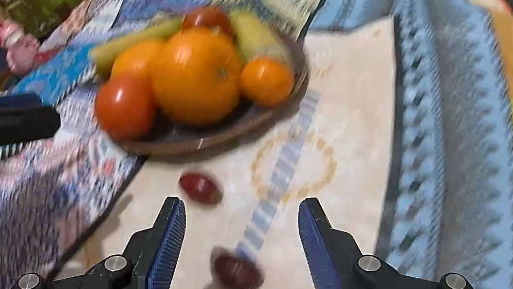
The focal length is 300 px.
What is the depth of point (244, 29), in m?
0.253
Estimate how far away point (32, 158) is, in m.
0.257
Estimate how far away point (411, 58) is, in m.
0.190
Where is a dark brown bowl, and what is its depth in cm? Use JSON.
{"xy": [168, 139], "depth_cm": 22.2}
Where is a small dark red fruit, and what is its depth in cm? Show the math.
Location: (200, 187)
Endpoints: (180, 177), (221, 198)
Span in pixels = √((221 − 180)² + (198 − 177)²) = 46 px
Physical span ≈ 2.9 cm
Depth = focal length × physical span ÷ span in pixels = 300 × 2.9 ÷ 46 = 18.9 cm
